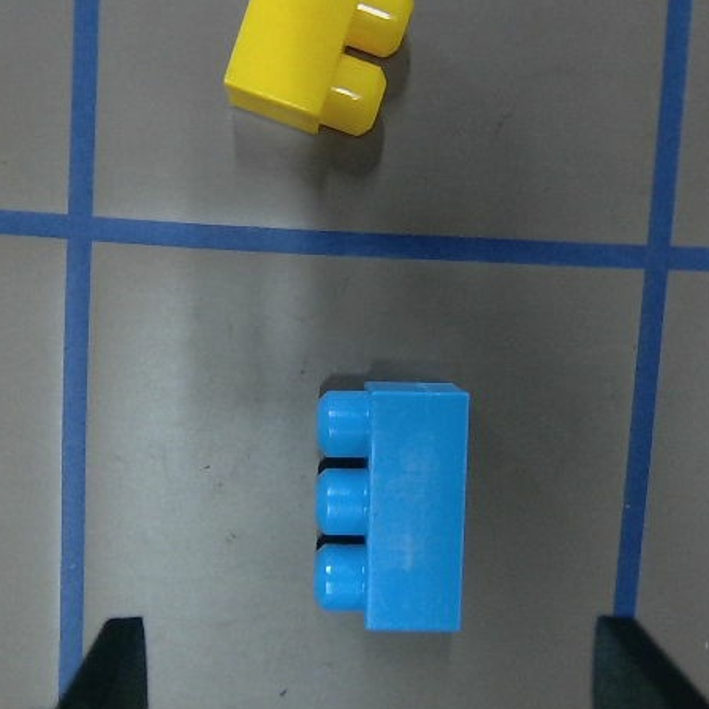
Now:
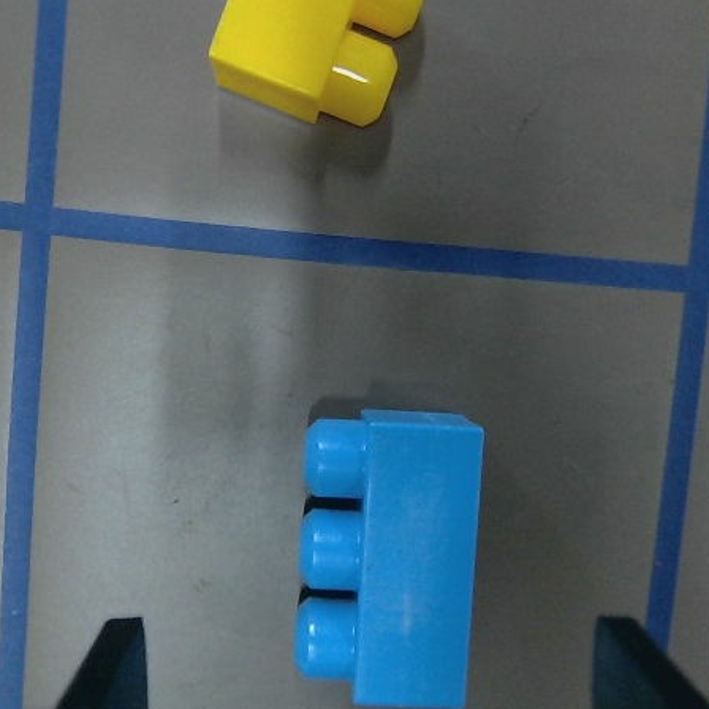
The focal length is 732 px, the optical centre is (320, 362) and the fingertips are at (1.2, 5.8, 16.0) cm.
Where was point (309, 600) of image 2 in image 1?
[325, 546]
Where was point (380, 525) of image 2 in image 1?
[383, 479]
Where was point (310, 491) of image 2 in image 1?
[323, 453]
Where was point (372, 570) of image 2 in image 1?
[378, 517]
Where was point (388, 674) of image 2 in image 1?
[394, 604]
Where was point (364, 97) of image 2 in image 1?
[358, 111]
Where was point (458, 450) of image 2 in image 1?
[447, 412]
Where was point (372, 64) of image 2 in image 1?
[365, 82]
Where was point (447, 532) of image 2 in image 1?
[440, 482]
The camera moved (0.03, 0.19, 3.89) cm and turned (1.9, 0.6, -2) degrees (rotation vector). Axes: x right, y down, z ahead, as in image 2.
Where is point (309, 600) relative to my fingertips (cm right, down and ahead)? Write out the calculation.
Same point in image 1: (325, 546)
Lens distortion: small
With the camera's turn undone = (325, 546) rotated by (-1.9, -0.6, 2) degrees = (310, 572)
Parallax in y = 572 - 600 = -28 px
Pixels from centre = 572 - 362 = 210 px
Depth = (focal length × move down - pixels from centre × move ahead) / parallax = (732 × 0.19 - 210 × 3.89) / (-28) = (139.08 - 816.9) / (-28) = -677.82 / (-28) = 24.2 cm
Right of the camera = (x - centre x) × depth / focal length = (309 - 320) × 24.2 / 732 = -0.4 cm
Down from the camera = (y - centre y) × depth / focal length = (600 - 362) × 24.2 / 732 = 7.9 cm
Offset = (right, down, depth) - fingertips = (-0.4, 7.9, 24.2) - (1.2, 5.8, 16.0) = (-1.6, 2.1, 8.2) cm
Is that point where the fingertips would close? no
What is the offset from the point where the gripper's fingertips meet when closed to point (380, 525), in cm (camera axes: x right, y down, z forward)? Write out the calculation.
Same point in image 1: (383, 479)
Lens distortion: small
With the camera's turn undone = (383, 479) rotated by (-1.9, -0.6, 2) degrees = (371, 506)
Parallax in y = 506 - 525 = -19 px
Pixels from centre = 506 - 362 = 144 px
Depth = (focal length × move down - pixels from centre × move ahead) / parallax = (732 × 0.19 - 144 × 3.89) / (-19) = (139.08 - 560.16) / (-19) = -421.08 / (-19) = 22.2 cm
Right of the camera = (x - centre x) × depth / focal length = (380 - 320) × 22.2 / 732 = 1.8 cm
Down from the camera = (y - centre y) × depth / focal length = (525 - 362) × 22.2 / 732 = 4.9 cm
Offset = (right, down, depth) - fingertips = (1.8, 4.9, 22.2) - (1.2, 5.8, 16.0) = (0.6, -0.9, 6.2) cm
Is that point where the fingertips would close? no
